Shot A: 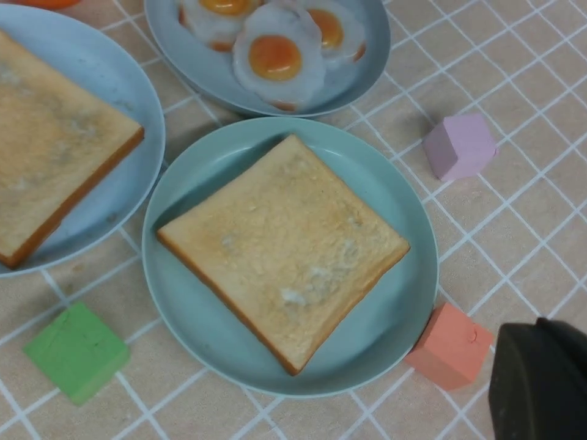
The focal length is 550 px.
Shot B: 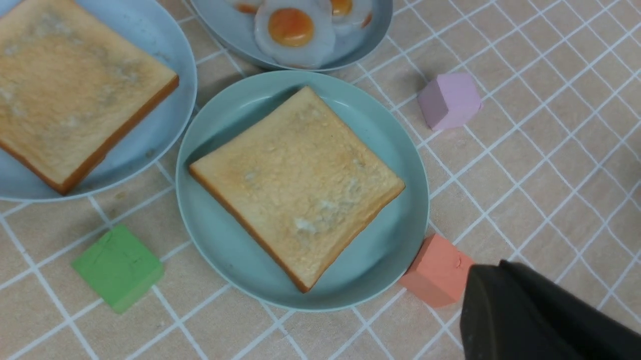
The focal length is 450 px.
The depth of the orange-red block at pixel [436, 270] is 30.8 cm.
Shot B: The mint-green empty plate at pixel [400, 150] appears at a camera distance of 36.7 cm.
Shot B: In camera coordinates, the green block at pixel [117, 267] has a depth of 25.5 cm.
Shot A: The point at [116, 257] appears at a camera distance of 33.3 cm.
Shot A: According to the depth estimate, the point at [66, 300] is 31.6 cm from the camera.
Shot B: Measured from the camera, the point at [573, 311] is 9.2 cm away.
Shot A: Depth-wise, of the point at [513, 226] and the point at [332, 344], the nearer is the point at [332, 344].
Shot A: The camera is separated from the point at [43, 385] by 29.5 cm.
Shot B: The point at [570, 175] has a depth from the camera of 42.1 cm.
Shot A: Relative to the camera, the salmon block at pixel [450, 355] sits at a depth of 31.5 cm.
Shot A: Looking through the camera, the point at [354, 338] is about 34.0 cm away.
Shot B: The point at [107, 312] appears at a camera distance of 27.5 cm.
